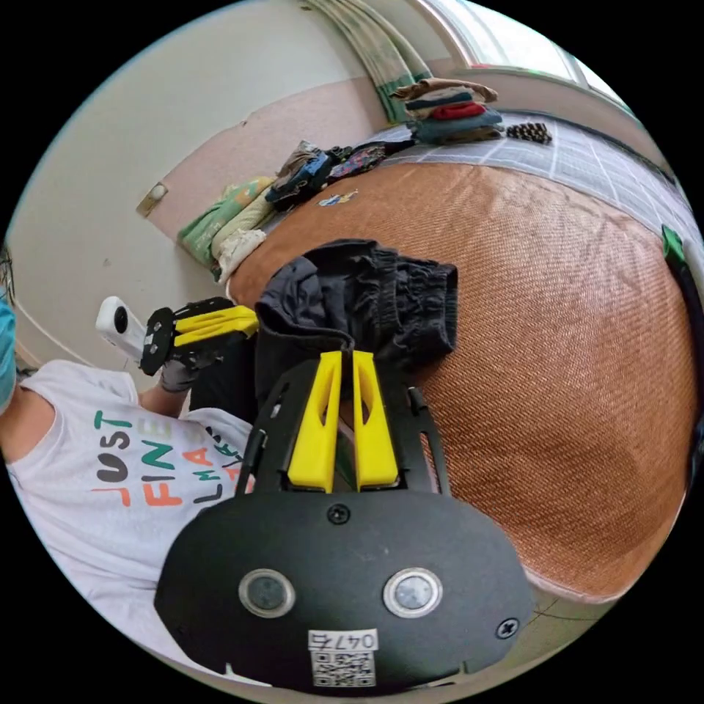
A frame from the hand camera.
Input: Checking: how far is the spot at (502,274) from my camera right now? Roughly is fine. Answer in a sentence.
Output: The image puts the spot at (502,274) at a depth of 291 mm.
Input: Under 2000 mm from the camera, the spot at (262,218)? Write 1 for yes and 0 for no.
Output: 1
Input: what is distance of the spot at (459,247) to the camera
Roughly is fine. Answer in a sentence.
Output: The camera is separated from the spot at (459,247) by 354 mm.
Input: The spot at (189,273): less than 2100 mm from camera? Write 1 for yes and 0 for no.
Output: 1
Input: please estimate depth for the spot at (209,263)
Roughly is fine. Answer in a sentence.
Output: The distance from the camera to the spot at (209,263) is 1132 mm.
